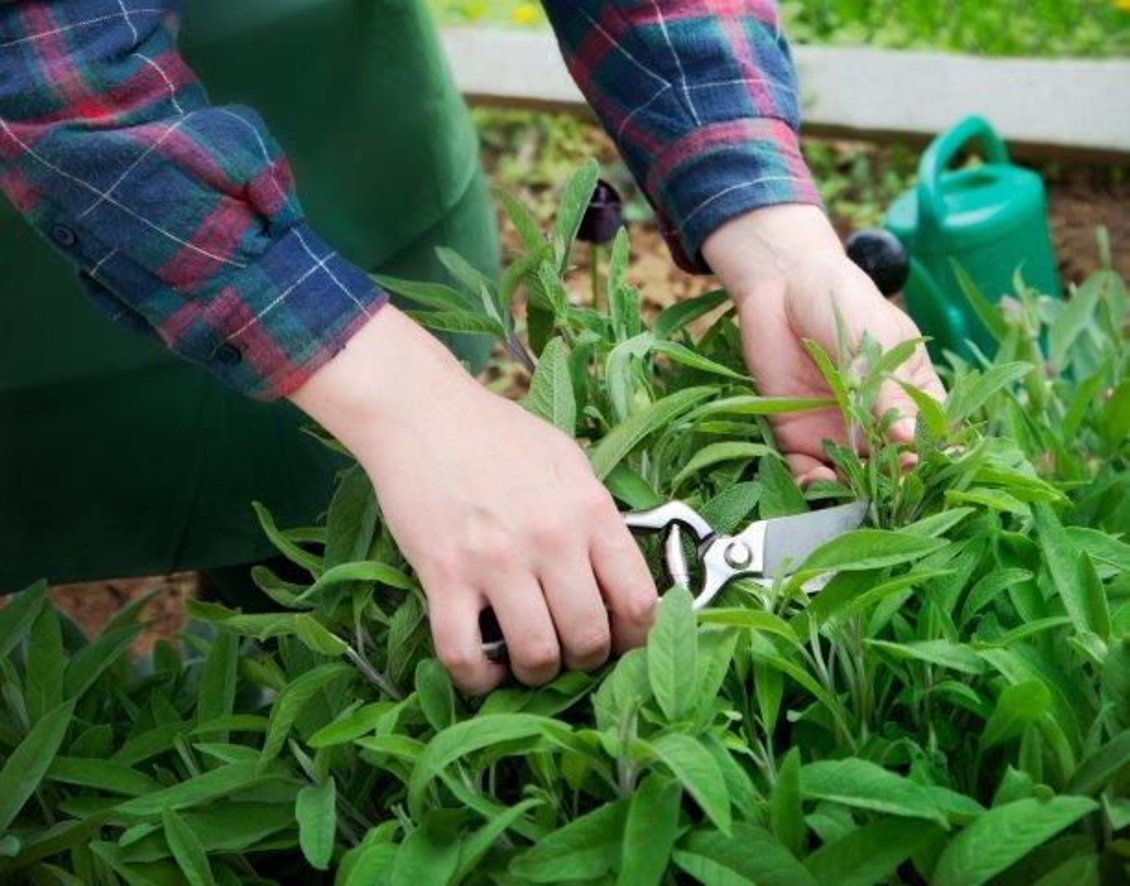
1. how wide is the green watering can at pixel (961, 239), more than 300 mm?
no
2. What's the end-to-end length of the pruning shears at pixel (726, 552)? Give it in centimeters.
approximately 18.1 cm
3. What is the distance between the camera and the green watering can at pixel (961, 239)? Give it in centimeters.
approximately 194.8 cm
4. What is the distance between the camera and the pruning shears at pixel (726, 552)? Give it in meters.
approximately 1.073 m
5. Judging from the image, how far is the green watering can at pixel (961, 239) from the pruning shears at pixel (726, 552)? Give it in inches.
approximately 36.9 in
